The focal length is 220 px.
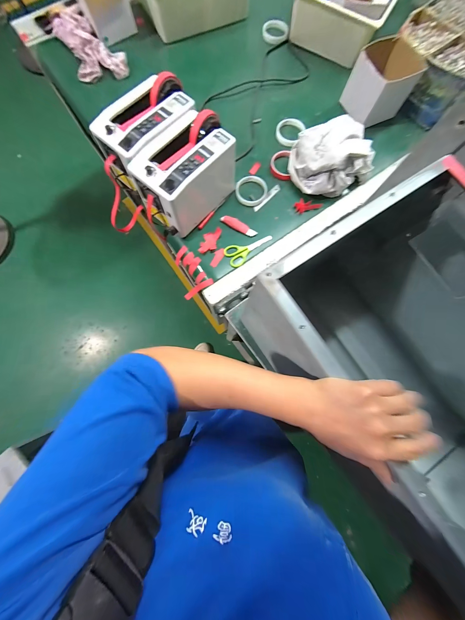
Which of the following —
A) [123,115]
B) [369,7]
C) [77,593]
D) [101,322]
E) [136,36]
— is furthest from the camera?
[101,322]

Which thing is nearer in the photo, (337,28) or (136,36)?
(337,28)

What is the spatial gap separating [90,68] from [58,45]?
20.4 centimetres

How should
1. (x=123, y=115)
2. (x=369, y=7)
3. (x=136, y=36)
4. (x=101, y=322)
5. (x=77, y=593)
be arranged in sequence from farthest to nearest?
(x=101, y=322) > (x=136, y=36) > (x=369, y=7) > (x=123, y=115) > (x=77, y=593)

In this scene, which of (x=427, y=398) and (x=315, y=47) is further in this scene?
(x=315, y=47)

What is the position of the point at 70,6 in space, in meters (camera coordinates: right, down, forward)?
(-0.524, -0.982, 0.716)

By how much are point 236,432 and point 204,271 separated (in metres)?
0.378

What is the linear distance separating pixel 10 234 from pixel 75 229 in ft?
1.600

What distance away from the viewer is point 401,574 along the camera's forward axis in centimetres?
37.2

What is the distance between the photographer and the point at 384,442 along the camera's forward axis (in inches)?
7.45

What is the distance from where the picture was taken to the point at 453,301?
1.284ft

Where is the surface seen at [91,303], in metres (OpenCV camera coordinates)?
(-0.861, -0.039, 1.353)

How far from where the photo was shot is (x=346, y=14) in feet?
2.101

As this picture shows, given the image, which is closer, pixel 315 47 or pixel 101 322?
pixel 315 47

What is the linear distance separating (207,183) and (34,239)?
1.444 meters

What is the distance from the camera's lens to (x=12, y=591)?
101 mm

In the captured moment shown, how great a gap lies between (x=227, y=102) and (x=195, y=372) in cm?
82.2

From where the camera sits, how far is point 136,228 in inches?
55.94

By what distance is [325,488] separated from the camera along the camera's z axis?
485 mm

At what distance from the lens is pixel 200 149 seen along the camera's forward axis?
47.9 centimetres

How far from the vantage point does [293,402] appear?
0.748 feet

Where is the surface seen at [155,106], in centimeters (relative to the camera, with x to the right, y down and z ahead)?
(-17.6, -46.5, 50.6)

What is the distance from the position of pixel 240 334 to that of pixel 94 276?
1.220 metres
